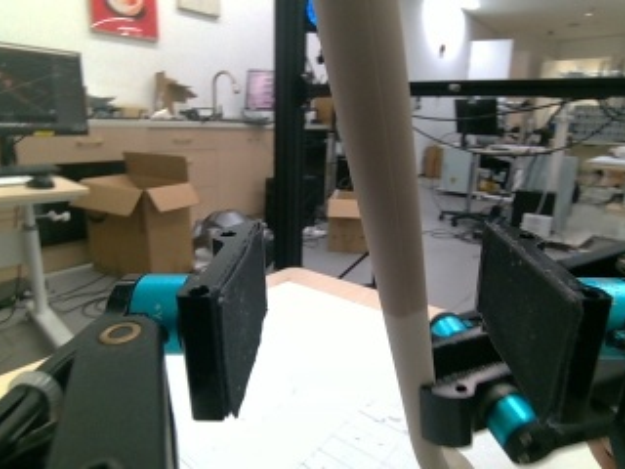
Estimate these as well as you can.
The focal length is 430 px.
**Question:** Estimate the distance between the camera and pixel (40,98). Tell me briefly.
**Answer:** Roughly 1.62 meters.

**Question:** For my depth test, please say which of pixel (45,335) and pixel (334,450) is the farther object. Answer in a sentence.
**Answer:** Pixel (45,335) is the farther one.

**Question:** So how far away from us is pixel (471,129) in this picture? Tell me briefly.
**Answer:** Roughly 3.45 meters.

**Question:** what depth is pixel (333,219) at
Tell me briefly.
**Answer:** Looks like 2.76 meters.

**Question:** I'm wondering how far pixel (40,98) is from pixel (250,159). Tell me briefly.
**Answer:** Roughly 1.79 meters.

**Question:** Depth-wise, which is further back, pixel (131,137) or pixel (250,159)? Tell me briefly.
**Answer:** Pixel (250,159), I'd say.

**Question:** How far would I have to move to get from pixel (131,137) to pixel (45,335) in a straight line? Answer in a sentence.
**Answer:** They're about 1.35 meters apart.

